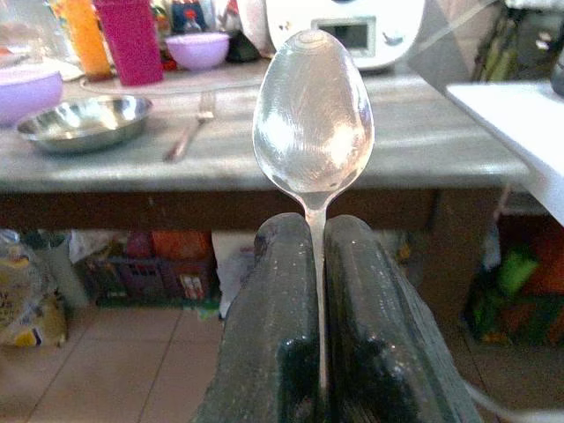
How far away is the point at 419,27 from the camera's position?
63.6 centimetres

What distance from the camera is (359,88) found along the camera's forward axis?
126mm

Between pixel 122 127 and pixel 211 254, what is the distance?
67.8 cm

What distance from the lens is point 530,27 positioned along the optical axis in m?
0.670

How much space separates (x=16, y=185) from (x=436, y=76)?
0.888m

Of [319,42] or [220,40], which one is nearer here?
[319,42]

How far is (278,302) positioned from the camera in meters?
0.062

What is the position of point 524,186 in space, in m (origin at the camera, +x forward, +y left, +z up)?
(0.376, -0.259, 0.022)

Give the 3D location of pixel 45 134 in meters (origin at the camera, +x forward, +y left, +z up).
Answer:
(0.445, 0.294, 0.091)

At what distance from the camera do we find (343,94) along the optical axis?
0.402 ft

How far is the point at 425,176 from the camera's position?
1.114ft

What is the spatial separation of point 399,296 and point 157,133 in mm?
446

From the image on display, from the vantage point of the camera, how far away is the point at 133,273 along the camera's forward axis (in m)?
1.042

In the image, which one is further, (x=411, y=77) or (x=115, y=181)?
(x=411, y=77)

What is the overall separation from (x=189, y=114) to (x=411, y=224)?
1.132 ft

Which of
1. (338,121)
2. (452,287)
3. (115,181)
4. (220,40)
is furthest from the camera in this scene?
(220,40)

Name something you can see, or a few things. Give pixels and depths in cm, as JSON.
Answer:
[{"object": "silver spoon", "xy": [314, 115], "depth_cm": 12.1}]

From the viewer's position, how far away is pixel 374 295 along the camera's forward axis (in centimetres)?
6.2
